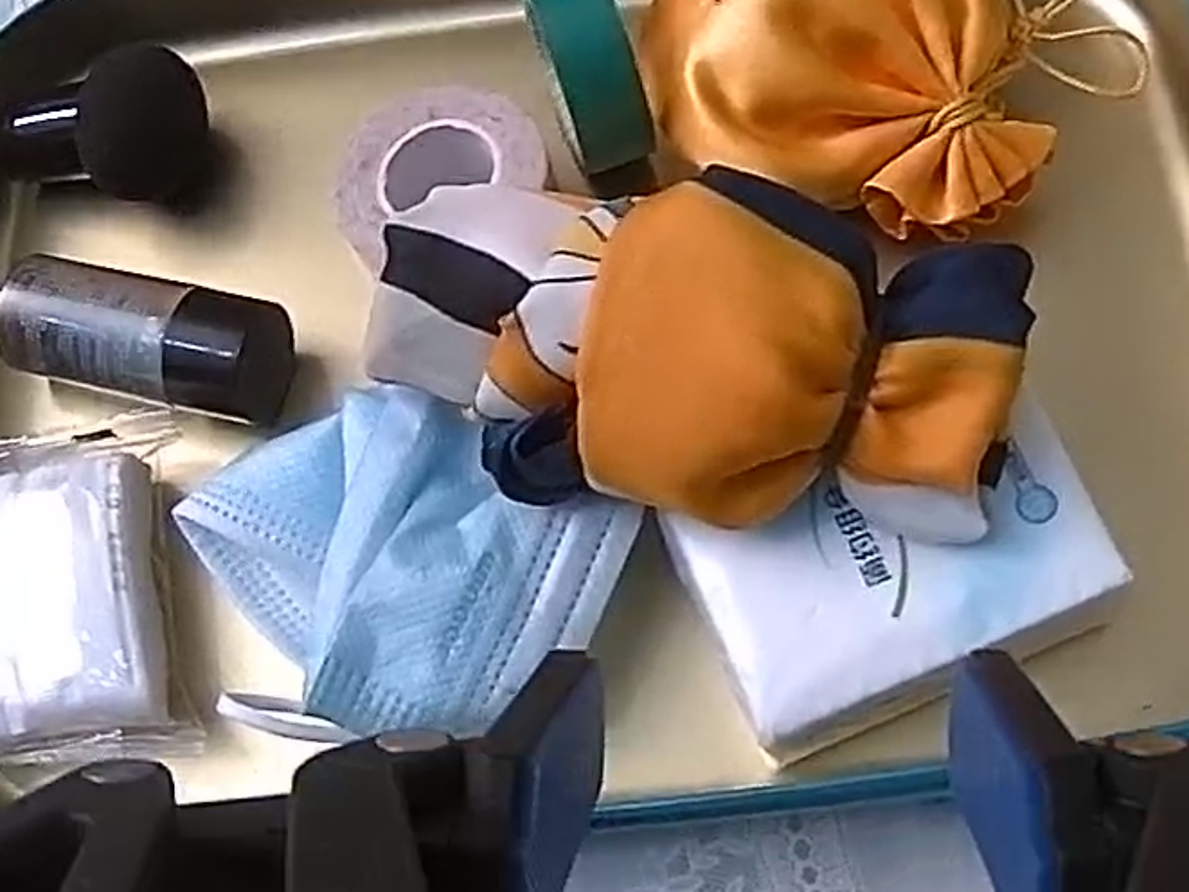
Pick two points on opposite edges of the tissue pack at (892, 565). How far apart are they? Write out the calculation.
True size ~ 7.4 cm
Opposite edges: (720, 641), (1079, 484)
Size in the image = sqrt((1079 - 720)**2 + (641 - 484)**2) = 392 px
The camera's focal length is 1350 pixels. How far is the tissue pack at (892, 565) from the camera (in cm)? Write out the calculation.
Distance from the camera = focal length * true size / size in the image = 1350 * 7.4 / 392 = 25.5 cm
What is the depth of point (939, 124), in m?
0.28
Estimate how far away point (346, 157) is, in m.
0.29
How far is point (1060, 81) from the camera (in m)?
0.32
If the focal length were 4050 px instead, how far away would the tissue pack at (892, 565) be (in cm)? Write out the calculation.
Distance from the camera = focal length * true size / size in the image = 4050 * 7.4 / 392 = 76.5 cm
